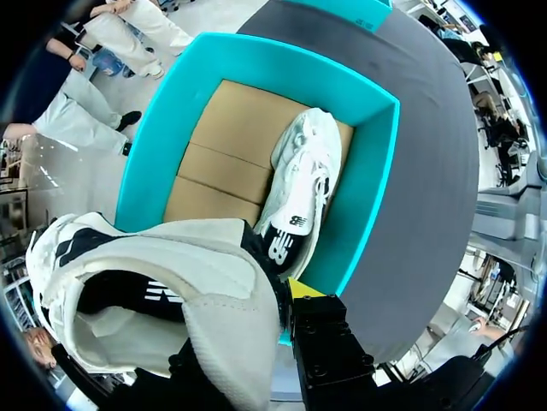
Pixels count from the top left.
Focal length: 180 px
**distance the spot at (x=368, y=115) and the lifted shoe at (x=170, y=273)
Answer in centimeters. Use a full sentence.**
The spot at (x=368, y=115) and the lifted shoe at (x=170, y=273) sit about 32.0 centimetres from each other.

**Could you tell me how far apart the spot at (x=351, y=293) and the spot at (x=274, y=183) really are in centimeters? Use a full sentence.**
The spot at (x=274, y=183) lies at a distance from the spot at (x=351, y=293) of about 30.3 centimetres.

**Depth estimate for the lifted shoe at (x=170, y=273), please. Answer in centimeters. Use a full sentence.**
The lifted shoe at (x=170, y=273) has a depth from the camera of 6.8 centimetres.

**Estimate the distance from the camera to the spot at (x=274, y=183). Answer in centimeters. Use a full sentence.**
The spot at (x=274, y=183) appears at a camera distance of 23.0 centimetres.

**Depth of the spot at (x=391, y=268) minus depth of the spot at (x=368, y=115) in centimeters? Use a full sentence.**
The spot at (x=391, y=268) is farther from the camera than the spot at (x=368, y=115) by 11.1 centimetres.

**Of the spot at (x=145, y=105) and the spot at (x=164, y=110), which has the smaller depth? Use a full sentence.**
Checking the spot at (x=145, y=105) against the spot at (x=164, y=110), the one with less depth is the spot at (x=164, y=110).

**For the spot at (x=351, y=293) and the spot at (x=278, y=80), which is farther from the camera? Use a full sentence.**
In terms of distance to the camera, between the spot at (x=351, y=293) and the spot at (x=278, y=80) the larger belongs to the spot at (x=351, y=293).

